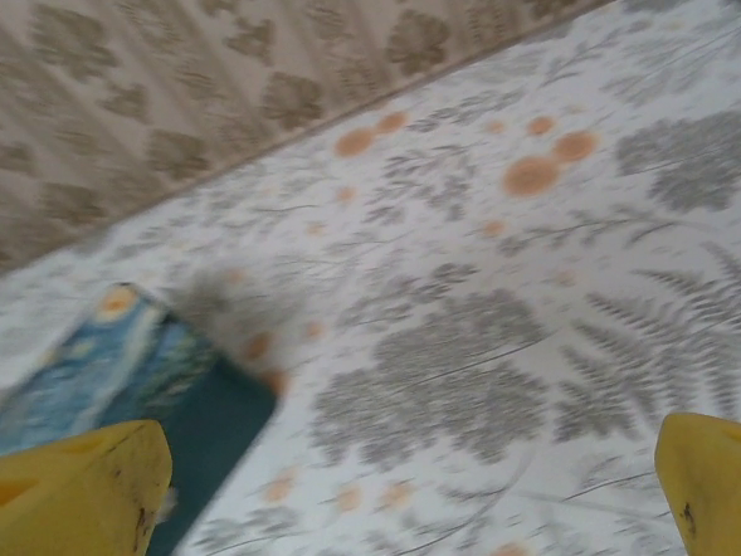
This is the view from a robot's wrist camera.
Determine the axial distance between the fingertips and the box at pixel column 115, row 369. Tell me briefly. 6.5 inches.
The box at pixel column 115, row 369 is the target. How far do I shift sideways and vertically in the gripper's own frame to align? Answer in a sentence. The gripper should go 6.8 inches left and 4.4 inches down.
